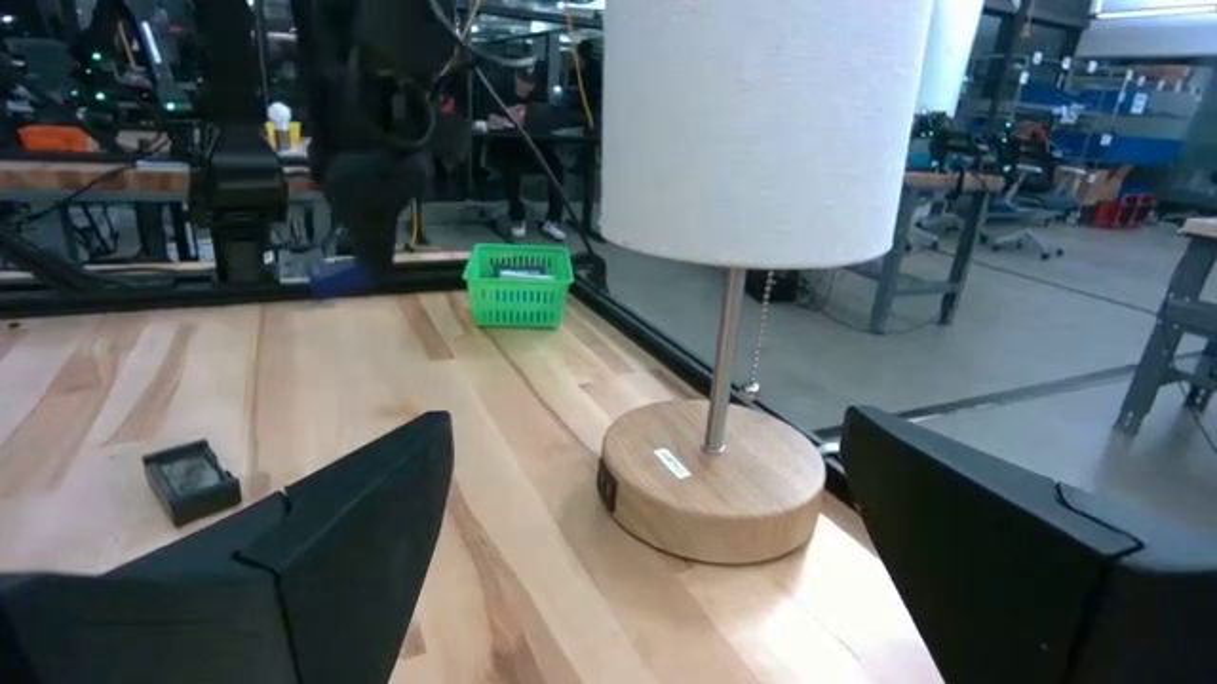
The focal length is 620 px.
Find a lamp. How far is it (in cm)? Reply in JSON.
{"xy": [763, 92], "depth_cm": 25.1}
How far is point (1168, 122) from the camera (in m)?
4.770
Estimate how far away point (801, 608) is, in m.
0.315
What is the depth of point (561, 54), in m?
4.438
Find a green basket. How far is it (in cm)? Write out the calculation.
Position in the image: (514, 303)
Edges: (468, 284), (567, 287)
Size in the image = √((567 − 468)² + (287 − 284)²) = 99 px
True size ≈ 10.1 cm
Distance = focal length × true size ÷ size in the image = 620 × 10.1 ÷ 99 = 63.3 cm
